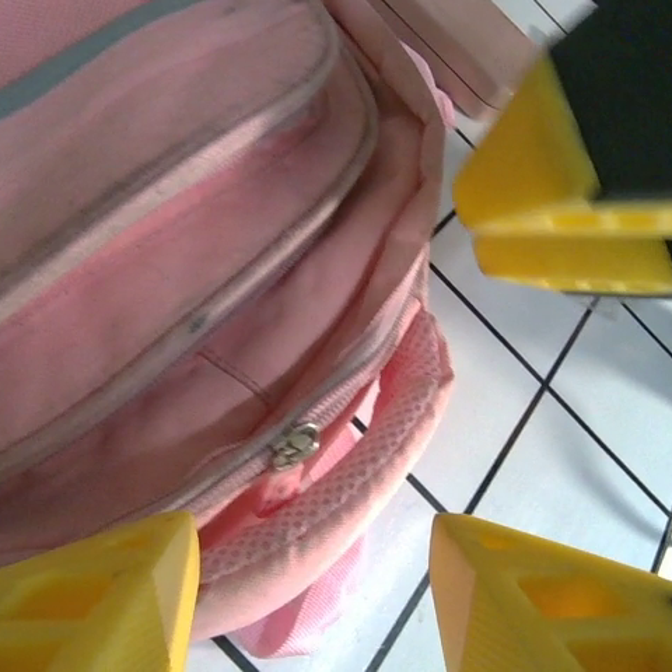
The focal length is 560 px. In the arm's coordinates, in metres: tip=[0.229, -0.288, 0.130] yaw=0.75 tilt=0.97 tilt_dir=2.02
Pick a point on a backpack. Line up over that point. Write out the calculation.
Backpack: pixel (111, 279)
Where the gripper would land: (227, 559)
Gap right in the image ≈ -0.038 m
Gap up in the image ≈ 0.072 m
Image right, in the arm's axes = (cos(yaw), sin(yaw)) = (cos(0.75), sin(0.75)) = (0.732, 0.682)
Image up, in the arm's axes = (-sin(yaw), cos(yaw)) = (-0.682, 0.732)
Move = gap right × image right + gap up × image up = -0.038 × (0.732, 0.682) + 0.072 × (-0.682, 0.732) = (-0.077, 0.027) m
Target = tip + move = (0.229, -0.288) + (-0.077, 0.027) = (0.152, -0.261) m
Distance to move = √((-0.077)² + 0.027²) = 0.082 m
Lined up before moving (within 0.02 m)? 0.082 ≥ 0.02, so no
